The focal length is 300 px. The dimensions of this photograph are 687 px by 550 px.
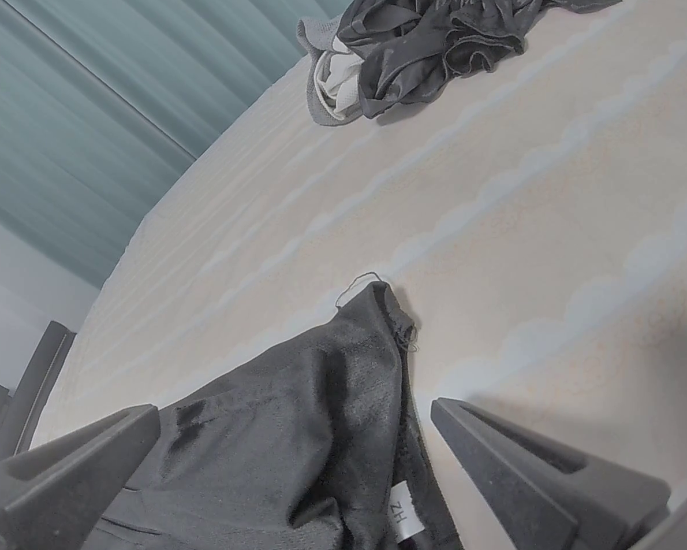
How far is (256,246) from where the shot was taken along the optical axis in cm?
28.3

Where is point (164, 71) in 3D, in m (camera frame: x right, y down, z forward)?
(-0.826, -0.986, 1.083)

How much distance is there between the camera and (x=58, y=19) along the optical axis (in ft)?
2.343

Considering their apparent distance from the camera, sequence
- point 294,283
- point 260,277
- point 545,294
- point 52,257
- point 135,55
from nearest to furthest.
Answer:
point 545,294
point 294,283
point 260,277
point 135,55
point 52,257

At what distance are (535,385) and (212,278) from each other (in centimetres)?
30.1

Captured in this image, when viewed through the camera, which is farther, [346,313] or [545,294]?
[346,313]

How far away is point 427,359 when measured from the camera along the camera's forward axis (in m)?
0.128

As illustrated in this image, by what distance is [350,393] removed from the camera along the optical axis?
0.132 m

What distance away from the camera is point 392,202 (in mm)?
196

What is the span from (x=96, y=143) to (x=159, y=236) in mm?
1227

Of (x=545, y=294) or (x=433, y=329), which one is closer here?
(x=545, y=294)

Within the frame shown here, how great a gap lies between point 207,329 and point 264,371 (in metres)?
0.121

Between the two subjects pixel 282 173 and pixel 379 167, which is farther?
pixel 282 173

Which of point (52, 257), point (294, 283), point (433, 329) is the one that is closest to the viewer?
point (433, 329)

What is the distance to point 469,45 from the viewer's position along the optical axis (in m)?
0.201

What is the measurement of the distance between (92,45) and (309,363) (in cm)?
179.0

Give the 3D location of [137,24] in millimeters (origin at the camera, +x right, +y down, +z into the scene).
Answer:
(-894, -1157, 887)

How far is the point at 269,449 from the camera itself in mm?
126

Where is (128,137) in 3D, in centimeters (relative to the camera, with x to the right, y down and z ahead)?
(-114.8, -75.1, 126.4)

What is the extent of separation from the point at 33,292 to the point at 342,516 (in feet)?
9.076

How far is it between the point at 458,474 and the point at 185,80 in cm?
164.9

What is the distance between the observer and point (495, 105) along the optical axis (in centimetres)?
18.2

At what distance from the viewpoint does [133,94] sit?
1.114 meters
